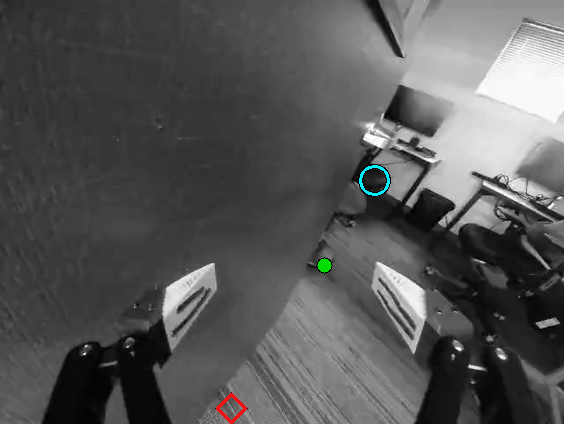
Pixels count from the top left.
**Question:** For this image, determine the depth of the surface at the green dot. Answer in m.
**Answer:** approx. 1.46 metres

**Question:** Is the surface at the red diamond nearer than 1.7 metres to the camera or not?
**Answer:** yes

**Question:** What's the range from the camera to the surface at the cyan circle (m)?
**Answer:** approx. 1.83 metres

